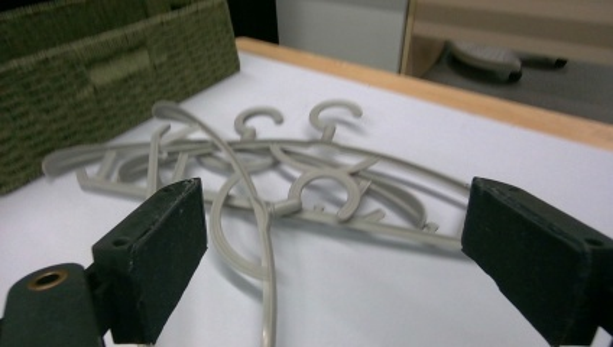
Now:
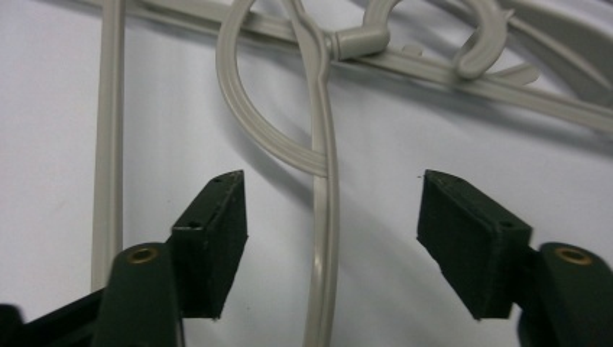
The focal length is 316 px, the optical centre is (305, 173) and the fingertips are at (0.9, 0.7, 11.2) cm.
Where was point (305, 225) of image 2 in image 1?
[259, 312]
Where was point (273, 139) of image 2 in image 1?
[241, 263]
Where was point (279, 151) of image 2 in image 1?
[243, 268]
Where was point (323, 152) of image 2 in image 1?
[266, 266]
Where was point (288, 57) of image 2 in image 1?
[251, 216]
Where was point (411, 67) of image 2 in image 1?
[317, 217]
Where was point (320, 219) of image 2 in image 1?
[268, 306]
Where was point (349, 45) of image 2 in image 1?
[279, 209]
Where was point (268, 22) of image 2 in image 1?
[238, 199]
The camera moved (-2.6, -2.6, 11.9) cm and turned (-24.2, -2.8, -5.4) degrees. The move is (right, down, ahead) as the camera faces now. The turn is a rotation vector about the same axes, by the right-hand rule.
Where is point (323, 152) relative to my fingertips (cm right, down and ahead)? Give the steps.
In image 1: (266, 266)
Lens distortion: small
Without the rotation = (266, 266) rotated by (24.2, 2.8, 5.4) degrees = (281, 127)
Parallax in x = 281 - 323 = -42 px
Pixels from centre = 281 - 305 = -24 px
Depth = (focal length * move right - pixels from centre * move ahead) / parallax = (316 * (-2.6) - (-24) * 11.9) / (-42) = (-821.6 - (-285.6)) / (-42) = -536 / (-42) = 12.8 cm
Right of the camera = (x - centre x) * depth / focal length = (323 - 305) * 12.8 / 316 = 0.7 cm
Down from the camera = (y - centre y) * depth / focal length = (152 - 173) * 12.8 / 316 = -0.9 cm
From the fingertips = (right, down, depth) - fingertips = (0.7, -0.9, 12.8) - (0.9, 0.7, 11.2) = (-0.2, -1.6, 1.6) cm
Between the fingers? no
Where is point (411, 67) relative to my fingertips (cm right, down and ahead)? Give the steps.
In image 1: (317, 217)
Lens distortion: small
Without the rotation = (317, 217) rotated by (24.2, 2.8, 5.4) degrees = (336, 83)
Parallax in x = 336 - 411 = -75 px
Pixels from centre = 336 - 305 = 31 px
Depth = (focal length * move right - pixels from centre * move ahead) / parallax = (316 * (-2.6) - 31 * 11.9) / (-75) = (-821.6 - 368.9) / (-75) = -1190.5 / (-75) = 15.9 cm
Right of the camera = (x - centre x) * depth / focal length = (411 - 305) * 15.9 / 316 = 5.3 cm
Down from the camera = (y - centre y) * depth / focal length = (67 - 173) * 15.9 / 316 = -5.3 cm
From the fingertips = (right, down, depth) - fingertips = (5.3, -5.3, 15.9) - (0.9, 0.7, 11.2) = (4.4, -6.0, 4.7) cm
Between the fingers? no
